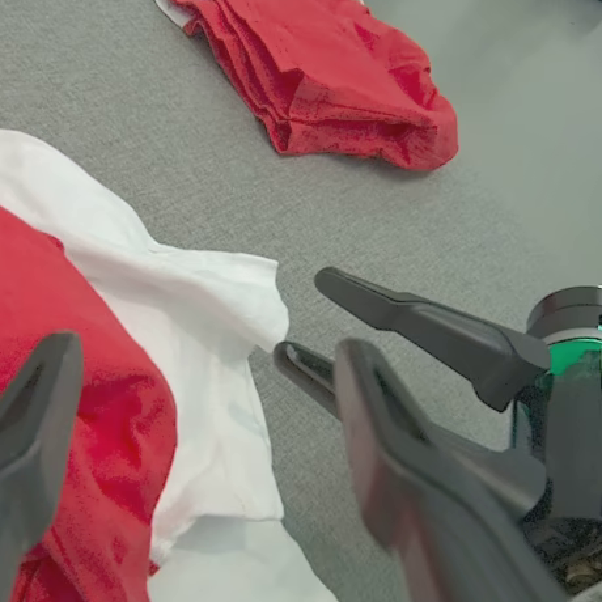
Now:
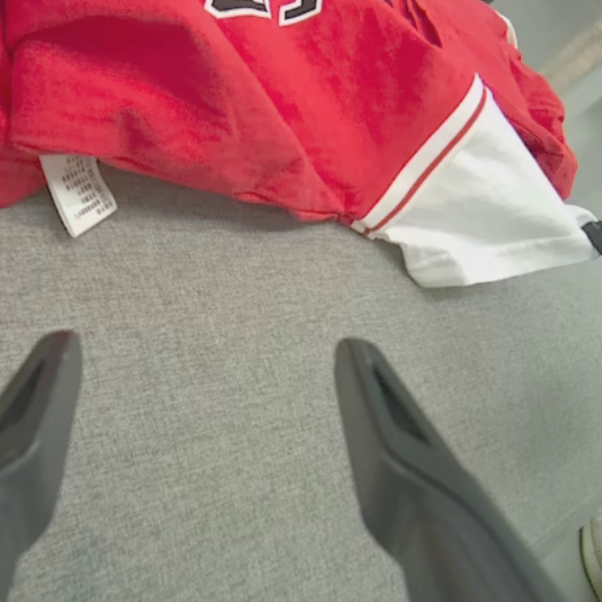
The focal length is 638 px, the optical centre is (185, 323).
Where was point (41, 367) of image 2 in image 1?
on the gripper
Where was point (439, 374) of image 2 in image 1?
hidden
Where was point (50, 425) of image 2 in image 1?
on the gripper
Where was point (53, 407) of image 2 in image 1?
on the gripper
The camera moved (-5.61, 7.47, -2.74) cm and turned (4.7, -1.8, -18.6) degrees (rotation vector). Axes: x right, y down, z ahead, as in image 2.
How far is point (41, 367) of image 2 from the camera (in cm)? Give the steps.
Same point in image 1: it moves with the camera, so can't triangulate
Depth by eye ≈ 9.4 cm
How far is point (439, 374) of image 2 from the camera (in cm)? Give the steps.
Same point in image 1: hidden, so can't triangulate
Depth by eye ≈ 29.3 cm
